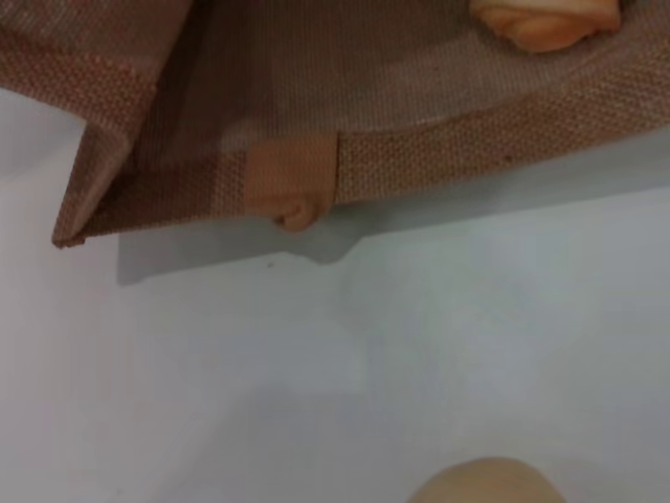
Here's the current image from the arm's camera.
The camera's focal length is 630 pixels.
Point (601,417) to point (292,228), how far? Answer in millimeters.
129 mm.
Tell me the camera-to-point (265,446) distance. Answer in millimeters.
244 mm.
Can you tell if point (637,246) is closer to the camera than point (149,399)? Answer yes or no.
Yes.
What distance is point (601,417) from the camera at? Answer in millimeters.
215 mm.
